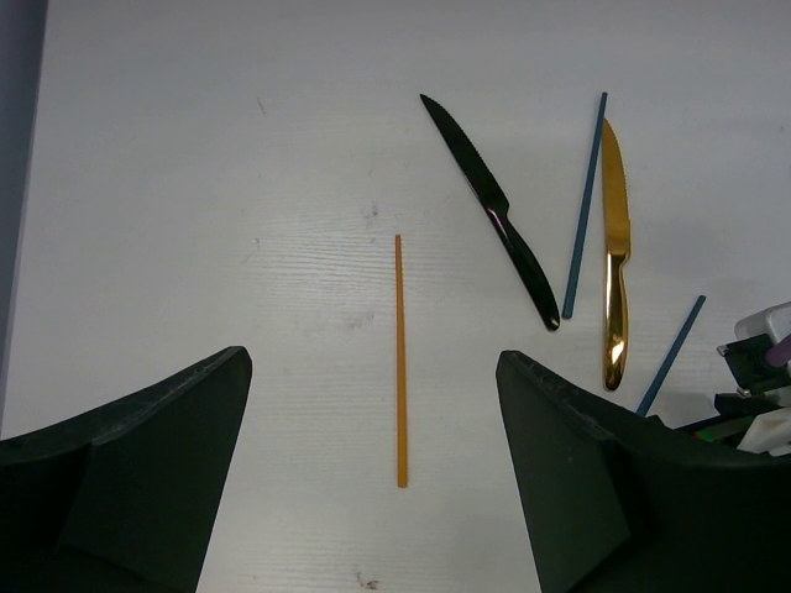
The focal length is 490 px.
Scanning the picture left to right like English text, which would you reach first, the gold knife at <613, 179> or the orange chopstick at <399, 268>?
=> the orange chopstick
If the black knife at <478, 176> and the gold knife at <613, 179> are sorted by x with reverse=False, which ends up last, the gold knife at <613, 179> or the black knife at <478, 176>?
=> the gold knife
Sweeping a sheet leftward across the whole view, which ends up covered last: the blue chopstick at <602, 104> or the orange chopstick at <399, 268>?
=> the orange chopstick
Is a rightward sweep from the image centre the one that risks meeting the blue chopstick at <602, 104>?
=> yes
